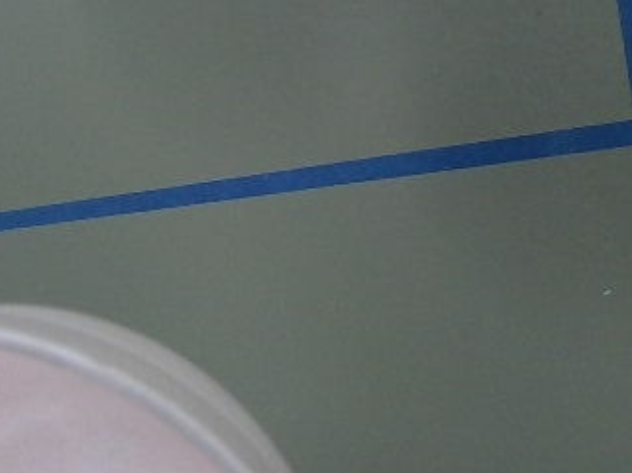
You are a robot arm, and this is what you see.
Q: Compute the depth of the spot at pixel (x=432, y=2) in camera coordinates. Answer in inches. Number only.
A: 14.6
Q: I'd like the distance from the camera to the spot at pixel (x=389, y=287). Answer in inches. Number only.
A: 15.8
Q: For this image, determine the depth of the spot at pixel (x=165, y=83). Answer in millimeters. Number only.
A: 420
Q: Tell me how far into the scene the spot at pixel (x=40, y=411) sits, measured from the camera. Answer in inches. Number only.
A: 7.8
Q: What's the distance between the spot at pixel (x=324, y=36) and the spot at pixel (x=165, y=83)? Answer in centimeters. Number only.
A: 8.3
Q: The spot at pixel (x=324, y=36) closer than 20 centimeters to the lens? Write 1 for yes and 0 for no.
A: 0
